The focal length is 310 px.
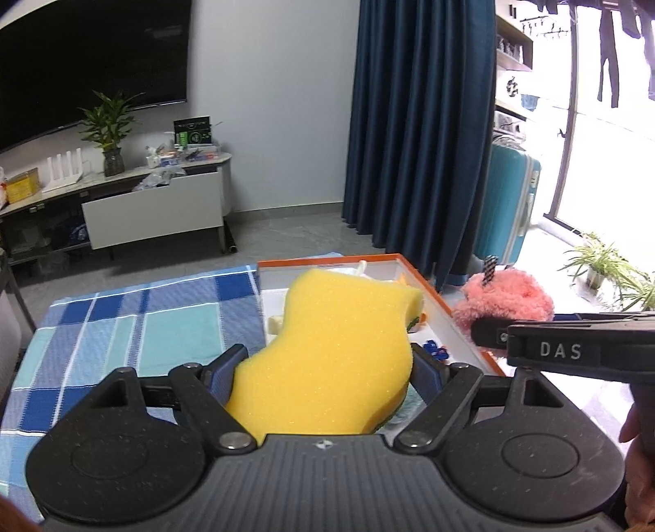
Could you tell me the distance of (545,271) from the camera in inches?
57.01

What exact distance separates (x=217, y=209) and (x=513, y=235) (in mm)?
1317

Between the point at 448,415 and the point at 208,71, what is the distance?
1703mm

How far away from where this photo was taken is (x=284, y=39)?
124.2 centimetres

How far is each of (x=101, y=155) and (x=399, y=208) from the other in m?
1.516

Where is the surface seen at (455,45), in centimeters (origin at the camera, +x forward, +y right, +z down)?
(79.5, 46.2, -85.4)

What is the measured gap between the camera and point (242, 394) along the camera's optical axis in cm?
11.1

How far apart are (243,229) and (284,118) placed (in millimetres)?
666

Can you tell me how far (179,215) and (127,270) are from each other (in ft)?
1.400

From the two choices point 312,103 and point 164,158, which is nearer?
point 164,158

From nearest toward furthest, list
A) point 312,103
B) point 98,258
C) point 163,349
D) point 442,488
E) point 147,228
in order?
point 442,488, point 163,349, point 147,228, point 98,258, point 312,103

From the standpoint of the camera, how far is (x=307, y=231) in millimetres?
1672

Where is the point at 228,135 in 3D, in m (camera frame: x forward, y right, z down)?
(1.436, -0.530, -0.771)

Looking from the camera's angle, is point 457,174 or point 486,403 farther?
point 457,174

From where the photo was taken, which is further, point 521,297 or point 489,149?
point 489,149

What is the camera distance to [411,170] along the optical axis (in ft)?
3.979

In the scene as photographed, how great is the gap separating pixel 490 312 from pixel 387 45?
152.2 cm

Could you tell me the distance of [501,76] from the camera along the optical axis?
188.1 cm

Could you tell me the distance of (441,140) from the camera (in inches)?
39.50

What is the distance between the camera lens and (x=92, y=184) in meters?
0.967

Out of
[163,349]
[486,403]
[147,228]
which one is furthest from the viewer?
[147,228]

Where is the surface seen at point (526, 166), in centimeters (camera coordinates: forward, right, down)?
(106.2, 86.4, -49.7)

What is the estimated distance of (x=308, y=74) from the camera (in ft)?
4.595
